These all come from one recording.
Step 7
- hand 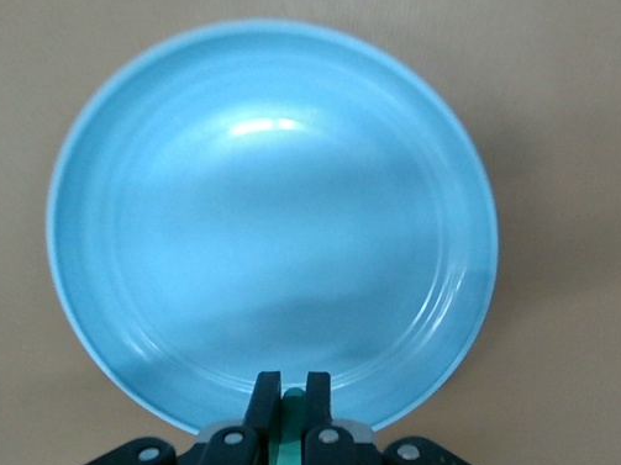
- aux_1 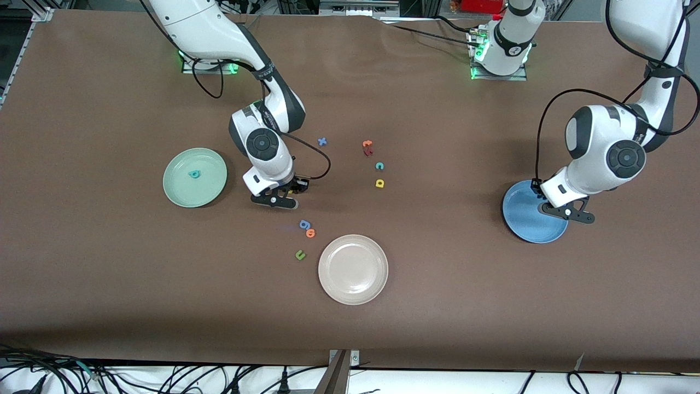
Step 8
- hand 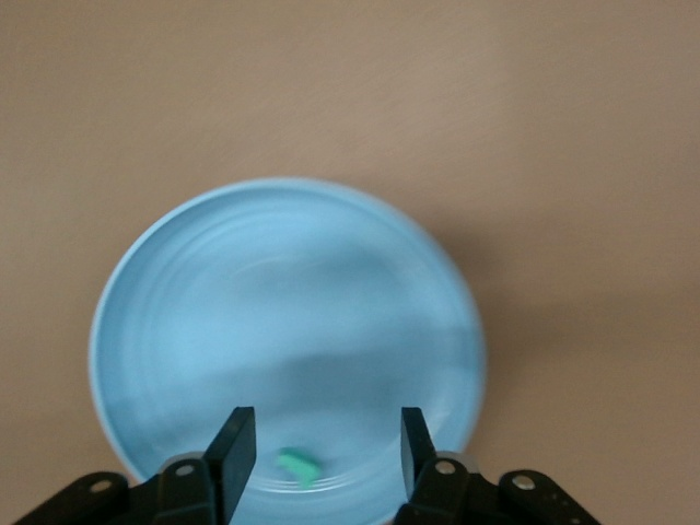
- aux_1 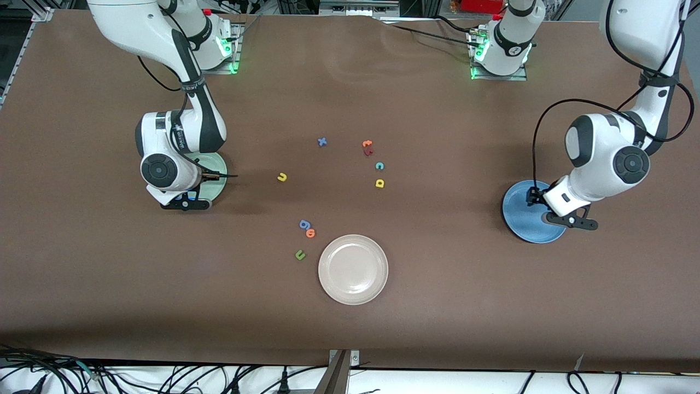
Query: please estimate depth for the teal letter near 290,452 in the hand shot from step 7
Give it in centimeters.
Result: 15.1 centimetres
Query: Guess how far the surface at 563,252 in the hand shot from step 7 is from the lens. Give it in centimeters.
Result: 22.7 centimetres
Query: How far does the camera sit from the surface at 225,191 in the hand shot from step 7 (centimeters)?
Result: 22.1 centimetres
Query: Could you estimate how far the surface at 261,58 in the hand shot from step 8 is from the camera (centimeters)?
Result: 21.2 centimetres
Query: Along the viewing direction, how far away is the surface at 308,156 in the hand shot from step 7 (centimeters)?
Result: 21.5 centimetres
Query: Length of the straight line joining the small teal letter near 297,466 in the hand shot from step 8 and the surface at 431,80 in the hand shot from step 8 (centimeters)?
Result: 22.2 centimetres
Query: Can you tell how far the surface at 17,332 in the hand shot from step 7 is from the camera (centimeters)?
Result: 25.7 centimetres
